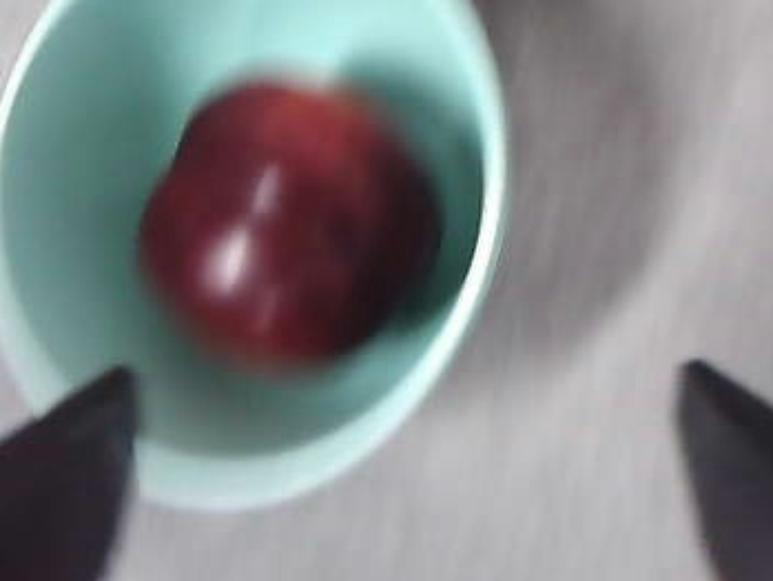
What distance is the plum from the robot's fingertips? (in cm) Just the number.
8.0
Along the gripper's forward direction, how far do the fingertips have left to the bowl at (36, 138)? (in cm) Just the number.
10.7
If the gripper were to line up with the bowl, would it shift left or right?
left
